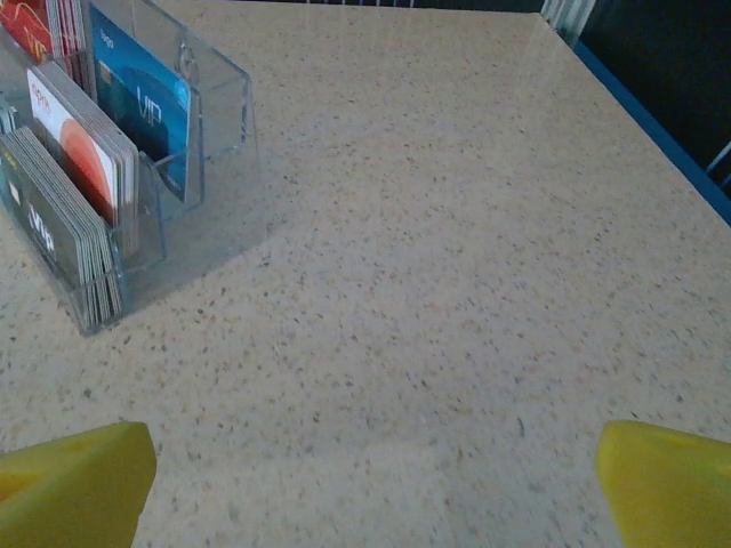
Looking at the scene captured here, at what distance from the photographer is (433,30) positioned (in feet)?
1.476

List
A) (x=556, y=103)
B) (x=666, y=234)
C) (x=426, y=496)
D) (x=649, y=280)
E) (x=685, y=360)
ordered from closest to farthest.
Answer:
1. (x=426, y=496)
2. (x=685, y=360)
3. (x=649, y=280)
4. (x=666, y=234)
5. (x=556, y=103)

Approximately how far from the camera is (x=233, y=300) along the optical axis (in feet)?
0.747

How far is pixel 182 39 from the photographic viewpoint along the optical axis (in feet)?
0.662

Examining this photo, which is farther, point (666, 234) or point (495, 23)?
point (495, 23)

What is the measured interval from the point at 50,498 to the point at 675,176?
40.7 centimetres

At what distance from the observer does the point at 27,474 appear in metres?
0.070

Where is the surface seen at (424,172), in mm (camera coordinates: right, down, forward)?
(39, -72, 306)

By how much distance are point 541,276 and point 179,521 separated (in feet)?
0.710

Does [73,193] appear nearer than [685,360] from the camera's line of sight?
Yes

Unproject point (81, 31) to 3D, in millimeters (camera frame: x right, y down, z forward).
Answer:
(-136, -118, 211)

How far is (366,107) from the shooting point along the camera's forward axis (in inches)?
13.74

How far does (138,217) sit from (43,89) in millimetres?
75

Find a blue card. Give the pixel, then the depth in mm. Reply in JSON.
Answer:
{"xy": [143, 96], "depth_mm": 195}

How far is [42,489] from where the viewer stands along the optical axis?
6.6 cm

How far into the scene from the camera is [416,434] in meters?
0.196

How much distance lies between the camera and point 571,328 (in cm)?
23.9

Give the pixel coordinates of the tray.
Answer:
(218, 103)

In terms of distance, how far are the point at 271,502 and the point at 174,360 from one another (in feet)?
0.257
